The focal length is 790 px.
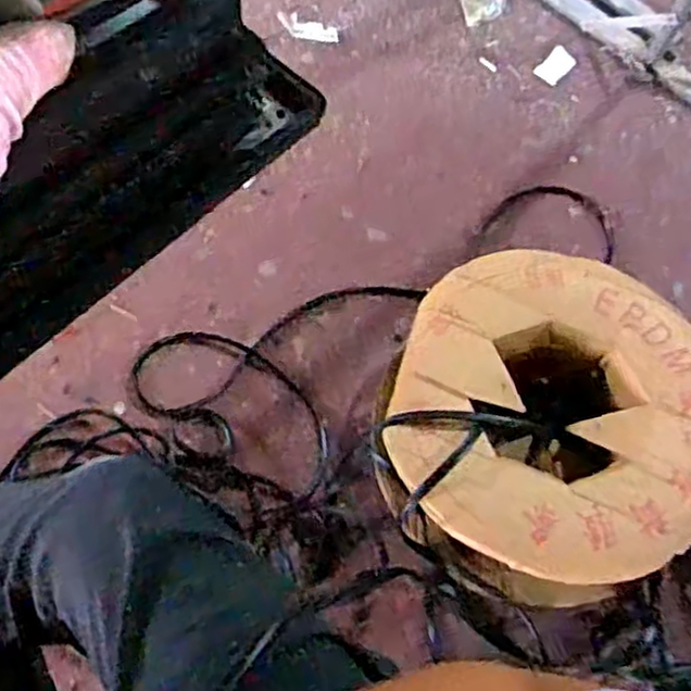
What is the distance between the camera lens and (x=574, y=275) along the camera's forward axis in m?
1.172

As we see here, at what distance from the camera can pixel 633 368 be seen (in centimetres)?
111.5

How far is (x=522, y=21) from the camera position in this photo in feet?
5.237

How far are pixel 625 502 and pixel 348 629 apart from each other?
40.9cm

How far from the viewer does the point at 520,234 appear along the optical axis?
1407mm

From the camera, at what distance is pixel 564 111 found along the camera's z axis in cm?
152.4

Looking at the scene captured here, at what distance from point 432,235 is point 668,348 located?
45.2cm

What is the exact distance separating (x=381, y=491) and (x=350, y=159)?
61.2 centimetres

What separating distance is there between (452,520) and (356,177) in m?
0.683

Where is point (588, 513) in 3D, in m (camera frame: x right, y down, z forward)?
(0.304, 0.211, 1.004)

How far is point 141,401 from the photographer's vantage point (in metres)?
1.216

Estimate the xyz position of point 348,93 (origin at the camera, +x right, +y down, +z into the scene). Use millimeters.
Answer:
(4, -474, 1498)

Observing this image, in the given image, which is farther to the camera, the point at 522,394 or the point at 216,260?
the point at 216,260

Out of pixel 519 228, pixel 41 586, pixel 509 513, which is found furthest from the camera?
pixel 519 228

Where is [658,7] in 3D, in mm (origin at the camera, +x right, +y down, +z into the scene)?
(627, -678, 1619)

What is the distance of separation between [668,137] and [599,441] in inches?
28.54

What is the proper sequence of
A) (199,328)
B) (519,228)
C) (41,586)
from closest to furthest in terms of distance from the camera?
(41,586), (199,328), (519,228)

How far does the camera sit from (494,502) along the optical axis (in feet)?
3.275

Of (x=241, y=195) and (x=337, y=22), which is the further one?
(x=337, y=22)

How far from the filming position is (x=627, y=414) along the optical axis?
1.062 meters

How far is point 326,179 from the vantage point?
1.403 metres

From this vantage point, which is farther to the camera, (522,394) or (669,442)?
(522,394)

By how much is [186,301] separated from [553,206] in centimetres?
66.3
